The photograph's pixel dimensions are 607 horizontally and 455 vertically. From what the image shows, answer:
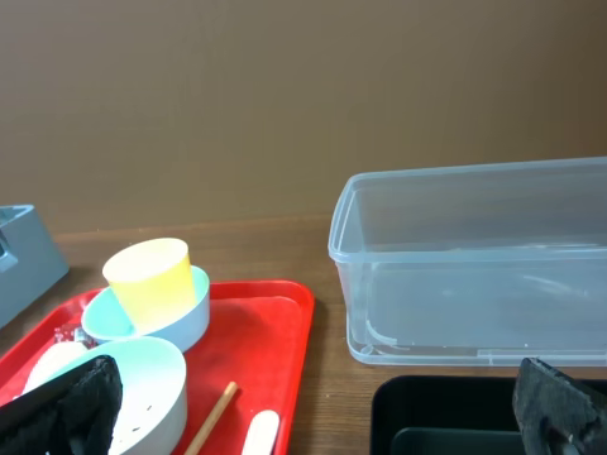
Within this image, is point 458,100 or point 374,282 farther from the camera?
point 458,100

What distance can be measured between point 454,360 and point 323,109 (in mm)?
372

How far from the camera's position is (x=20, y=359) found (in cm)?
41.2

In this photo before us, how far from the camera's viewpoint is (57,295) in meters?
0.536

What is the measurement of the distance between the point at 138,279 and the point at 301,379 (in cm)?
16.0

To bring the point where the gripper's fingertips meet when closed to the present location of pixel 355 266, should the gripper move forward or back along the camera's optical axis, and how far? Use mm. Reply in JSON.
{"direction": "forward", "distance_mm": 209}

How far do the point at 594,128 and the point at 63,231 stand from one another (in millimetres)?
836

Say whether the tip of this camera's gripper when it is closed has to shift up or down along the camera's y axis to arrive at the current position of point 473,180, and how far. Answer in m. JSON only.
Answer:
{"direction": "up", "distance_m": 0.085}

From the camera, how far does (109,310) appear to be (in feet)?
1.303

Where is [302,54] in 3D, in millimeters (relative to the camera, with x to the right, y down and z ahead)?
(0, -226, 535)

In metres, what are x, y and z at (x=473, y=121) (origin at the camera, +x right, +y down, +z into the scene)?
(0.228, -0.141, 0.540)

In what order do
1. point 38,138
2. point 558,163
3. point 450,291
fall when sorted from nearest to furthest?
point 450,291
point 558,163
point 38,138

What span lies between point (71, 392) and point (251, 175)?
560 mm

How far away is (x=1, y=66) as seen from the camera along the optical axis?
603 mm

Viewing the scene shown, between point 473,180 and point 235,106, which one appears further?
point 235,106

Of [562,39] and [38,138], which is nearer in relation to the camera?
[562,39]

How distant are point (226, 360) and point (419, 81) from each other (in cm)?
41.1

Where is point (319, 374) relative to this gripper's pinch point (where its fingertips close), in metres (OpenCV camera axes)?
(0.010, 0.088, 0.246)

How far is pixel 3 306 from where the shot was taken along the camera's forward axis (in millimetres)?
490

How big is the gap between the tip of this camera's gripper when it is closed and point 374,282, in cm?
22.1

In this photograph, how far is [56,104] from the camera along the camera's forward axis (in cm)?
62.0

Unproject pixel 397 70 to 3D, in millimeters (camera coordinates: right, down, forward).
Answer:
(122, -204, 525)

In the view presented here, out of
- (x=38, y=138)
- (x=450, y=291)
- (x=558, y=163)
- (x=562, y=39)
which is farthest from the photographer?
(x=38, y=138)

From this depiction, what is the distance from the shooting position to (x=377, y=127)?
1.848 ft

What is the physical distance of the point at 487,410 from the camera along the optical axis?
0.853 ft

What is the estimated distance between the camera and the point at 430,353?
0.339m

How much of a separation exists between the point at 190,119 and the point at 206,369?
0.376m
